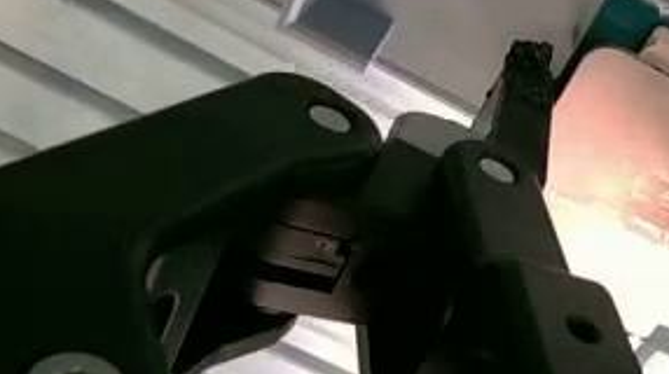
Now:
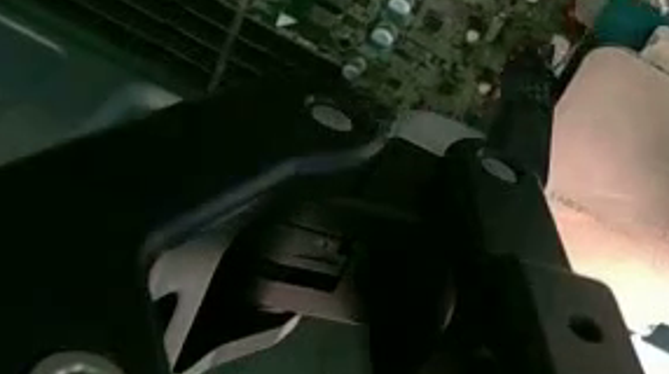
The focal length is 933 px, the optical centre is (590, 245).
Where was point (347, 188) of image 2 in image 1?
on the gripper
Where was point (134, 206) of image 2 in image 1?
on the gripper
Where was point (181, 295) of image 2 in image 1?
on the gripper
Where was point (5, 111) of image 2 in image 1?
out of view
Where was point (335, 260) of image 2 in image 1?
on the gripper
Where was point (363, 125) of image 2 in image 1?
on the gripper
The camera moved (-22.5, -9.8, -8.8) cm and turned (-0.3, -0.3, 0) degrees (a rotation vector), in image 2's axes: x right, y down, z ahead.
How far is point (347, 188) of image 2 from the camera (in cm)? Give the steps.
Same point in image 1: it moves with the camera, so can't triangulate
Estimated depth ~ 10.6 cm
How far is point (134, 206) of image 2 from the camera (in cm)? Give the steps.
Same point in image 1: it moves with the camera, so can't triangulate
Estimated depth ~ 8.0 cm
